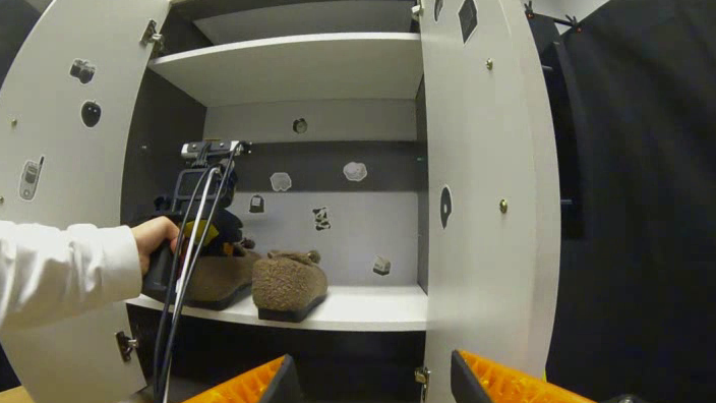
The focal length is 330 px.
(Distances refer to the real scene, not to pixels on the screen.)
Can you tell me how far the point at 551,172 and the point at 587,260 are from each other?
2.924 feet

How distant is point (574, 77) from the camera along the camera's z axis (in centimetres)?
91.8

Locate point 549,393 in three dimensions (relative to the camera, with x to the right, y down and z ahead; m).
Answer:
(0.071, 0.082, 0.086)

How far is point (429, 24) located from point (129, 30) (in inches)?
18.81

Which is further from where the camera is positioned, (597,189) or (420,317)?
(597,189)

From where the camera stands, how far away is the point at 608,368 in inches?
23.97

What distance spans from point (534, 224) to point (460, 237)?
0.397ft

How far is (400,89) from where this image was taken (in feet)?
2.08

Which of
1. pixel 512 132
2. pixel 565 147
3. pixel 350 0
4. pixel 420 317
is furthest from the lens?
pixel 565 147

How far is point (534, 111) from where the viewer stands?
5.74 inches

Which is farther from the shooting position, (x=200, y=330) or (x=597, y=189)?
(x=597, y=189)

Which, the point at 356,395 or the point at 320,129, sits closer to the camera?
the point at 356,395

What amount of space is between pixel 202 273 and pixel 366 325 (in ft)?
0.77

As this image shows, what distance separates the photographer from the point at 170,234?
1.038 ft

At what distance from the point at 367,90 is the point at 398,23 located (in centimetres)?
19.7

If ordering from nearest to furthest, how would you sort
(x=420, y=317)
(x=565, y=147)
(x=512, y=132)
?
(x=512, y=132), (x=420, y=317), (x=565, y=147)

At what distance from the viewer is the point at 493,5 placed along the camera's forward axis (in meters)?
0.17

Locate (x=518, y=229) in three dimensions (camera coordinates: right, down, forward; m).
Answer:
(0.086, 0.017, 0.160)

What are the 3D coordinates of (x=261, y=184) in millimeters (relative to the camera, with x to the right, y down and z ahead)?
(-211, -42, 692)

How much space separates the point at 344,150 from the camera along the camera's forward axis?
68.7 cm

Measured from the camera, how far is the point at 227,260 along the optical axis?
0.43 metres

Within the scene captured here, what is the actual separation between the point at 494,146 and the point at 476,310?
0.431 ft

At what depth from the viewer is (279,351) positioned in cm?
62.4
